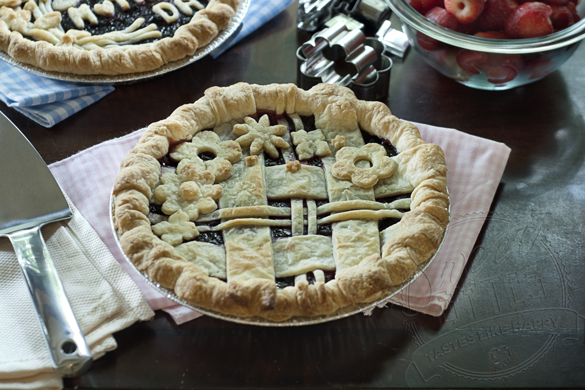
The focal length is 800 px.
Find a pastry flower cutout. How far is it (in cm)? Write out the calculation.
Position in the image: (213, 148)
Endpoints: (176, 146), (239, 160)
Size in the image = √((239 - 176)² + (160 - 146)²) = 65 px
Actual size ≈ 4.9 cm
Depth = focal length · actual size / size in the image = 800 · 4.9 / 65 = 60.3 cm
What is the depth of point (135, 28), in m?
0.731
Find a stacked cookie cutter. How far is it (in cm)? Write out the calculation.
Position in the image: (345, 61)
Endpoints: (296, 51), (389, 73)
Size in the image = √((389 - 296)² + (73 - 51)²) = 96 px
Actual size ≈ 8.3 cm
Depth = focal length · actual size / size in the image = 800 · 8.3 / 96 = 69.2 cm
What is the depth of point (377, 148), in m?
0.602
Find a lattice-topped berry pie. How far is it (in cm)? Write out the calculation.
Position in the image: (281, 200)
Endpoints: (115, 204), (447, 197)
Size in the image = √((447 - 115)² + (204 - 197)²) = 332 px
Actual size ≈ 23.7 cm
Depth = focal length · actual size / size in the image = 800 · 23.7 / 332 = 57.1 cm
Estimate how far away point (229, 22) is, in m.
0.740
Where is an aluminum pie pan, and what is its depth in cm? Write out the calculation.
Position in the image: (292, 319)
Endpoints: (132, 268), (420, 274)
Size in the image = √((420 - 132)² + (274 - 268)²) = 288 px
Actual size ≈ 18.6 cm
Depth = focal length · actual size / size in the image = 800 · 18.6 / 288 = 51.7 cm
